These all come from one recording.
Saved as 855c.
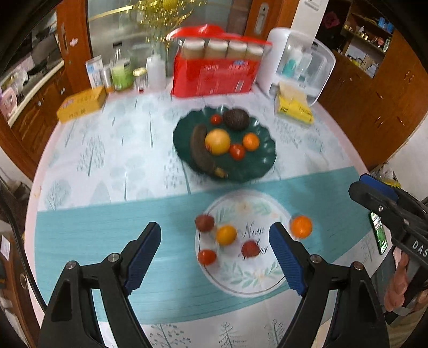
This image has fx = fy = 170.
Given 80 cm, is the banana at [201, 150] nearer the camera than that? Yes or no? yes
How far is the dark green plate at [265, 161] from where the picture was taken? 35.6 cm
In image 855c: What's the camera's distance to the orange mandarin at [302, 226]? 26.9 cm
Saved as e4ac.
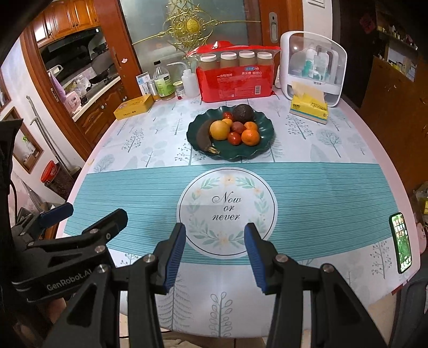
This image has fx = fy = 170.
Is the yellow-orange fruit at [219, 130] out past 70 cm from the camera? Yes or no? no
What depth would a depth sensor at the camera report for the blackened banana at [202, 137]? 40.3 cm
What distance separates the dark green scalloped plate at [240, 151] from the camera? 39.7 cm
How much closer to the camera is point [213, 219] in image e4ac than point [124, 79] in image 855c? 10.3 cm
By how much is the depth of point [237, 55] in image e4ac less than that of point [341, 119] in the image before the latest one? 105.8 cm
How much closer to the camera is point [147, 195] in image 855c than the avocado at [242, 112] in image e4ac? 12.5 cm
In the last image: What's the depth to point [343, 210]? 27.1 cm
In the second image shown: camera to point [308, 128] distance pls 42.8 cm
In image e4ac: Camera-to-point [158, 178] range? 39.1 cm
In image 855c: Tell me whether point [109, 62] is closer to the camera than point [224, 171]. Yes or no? no
